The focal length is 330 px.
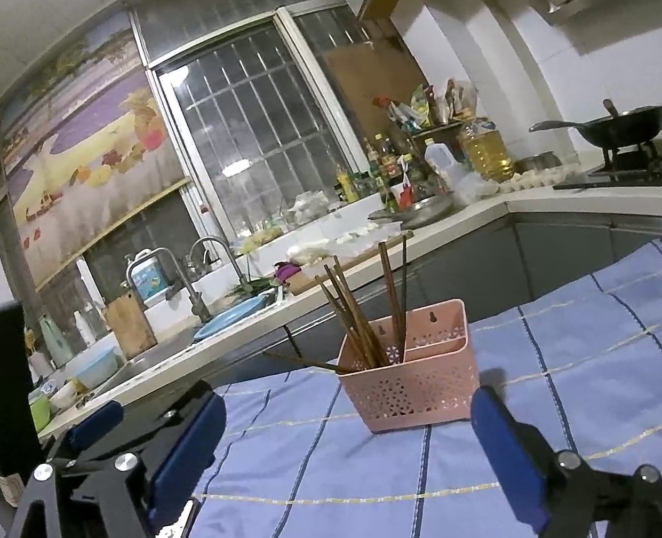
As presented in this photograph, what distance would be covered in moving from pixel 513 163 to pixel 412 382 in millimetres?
1106

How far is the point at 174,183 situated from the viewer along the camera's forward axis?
52.06 inches

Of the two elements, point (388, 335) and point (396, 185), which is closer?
point (388, 335)

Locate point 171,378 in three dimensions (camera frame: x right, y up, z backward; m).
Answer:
(-0.448, -0.289, -0.800)

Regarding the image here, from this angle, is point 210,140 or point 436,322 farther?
point 210,140

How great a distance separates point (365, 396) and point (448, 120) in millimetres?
1222

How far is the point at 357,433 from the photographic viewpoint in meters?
0.40

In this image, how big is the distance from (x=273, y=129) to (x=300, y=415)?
55.66 inches

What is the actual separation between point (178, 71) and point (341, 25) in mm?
880

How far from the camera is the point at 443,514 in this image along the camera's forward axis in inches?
9.15

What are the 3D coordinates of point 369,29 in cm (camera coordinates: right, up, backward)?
(17.9, 128.8, -140.6)

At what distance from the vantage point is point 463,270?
889mm

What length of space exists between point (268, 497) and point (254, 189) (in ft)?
4.56

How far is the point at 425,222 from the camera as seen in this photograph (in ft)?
3.40

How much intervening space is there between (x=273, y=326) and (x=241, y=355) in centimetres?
11.8

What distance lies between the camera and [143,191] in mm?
1296

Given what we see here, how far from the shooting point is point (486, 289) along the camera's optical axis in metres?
0.91

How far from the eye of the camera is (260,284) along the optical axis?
48.15 inches

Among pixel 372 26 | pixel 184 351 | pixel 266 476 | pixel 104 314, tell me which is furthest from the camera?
pixel 372 26

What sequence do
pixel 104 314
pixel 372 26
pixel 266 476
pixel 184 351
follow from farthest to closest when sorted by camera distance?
1. pixel 372 26
2. pixel 104 314
3. pixel 184 351
4. pixel 266 476

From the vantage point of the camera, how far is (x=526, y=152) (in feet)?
3.75

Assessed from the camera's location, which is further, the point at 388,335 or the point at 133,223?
the point at 133,223

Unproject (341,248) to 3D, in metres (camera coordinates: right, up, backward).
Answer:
(0.032, 0.066, -1.053)
